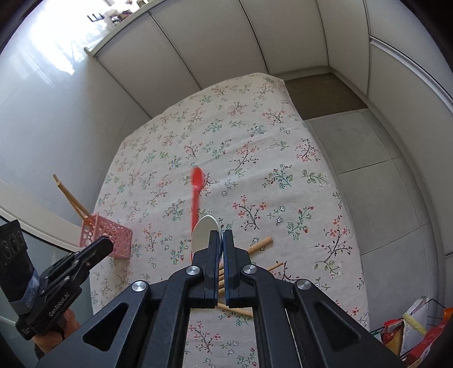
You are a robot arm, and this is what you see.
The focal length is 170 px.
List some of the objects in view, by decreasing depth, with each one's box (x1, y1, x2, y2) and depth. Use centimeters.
- brown floor mat: [285, 73, 367, 119], 73.5 cm
- red plastic spoon: [191, 167, 204, 232], 35.1 cm
- wooden chopstick: [219, 237, 273, 277], 23.8 cm
- wooden chopstick: [216, 303, 253, 317], 21.7 cm

